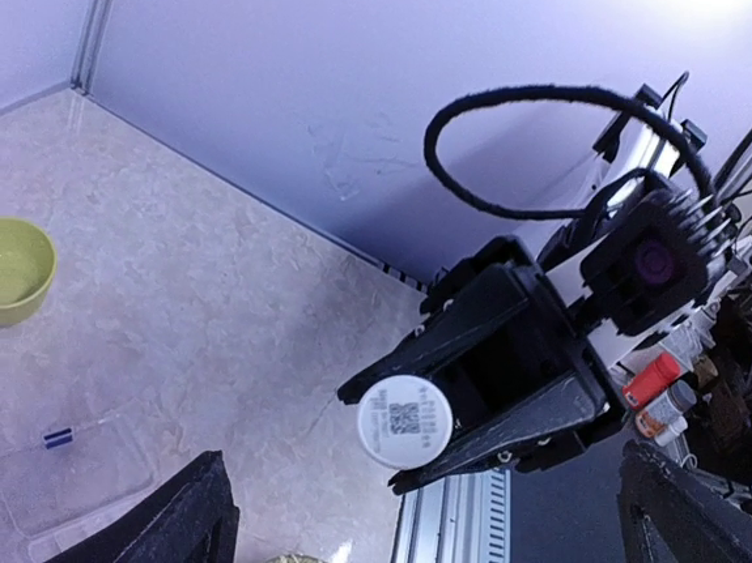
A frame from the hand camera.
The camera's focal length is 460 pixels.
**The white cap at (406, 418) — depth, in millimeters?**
117 millimeters

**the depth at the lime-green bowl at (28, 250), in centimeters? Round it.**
34 centimeters

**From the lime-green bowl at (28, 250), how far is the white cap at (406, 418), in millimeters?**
441 millimeters

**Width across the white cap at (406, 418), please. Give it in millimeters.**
25 millimeters

